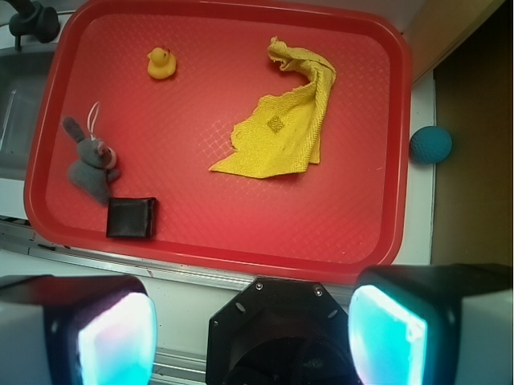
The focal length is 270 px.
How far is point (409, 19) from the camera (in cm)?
29.2
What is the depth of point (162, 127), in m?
0.303
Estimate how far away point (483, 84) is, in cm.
22.7
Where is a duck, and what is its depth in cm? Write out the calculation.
Location: (163, 62)
Opposite edges: (161, 47), (161, 79)
Size in the image = 79 - 47 = 32 px
True size ≈ 3.4 cm
Depth = focal length * true size / size in the image = 270 * 3.4 / 32 = 28.7 cm
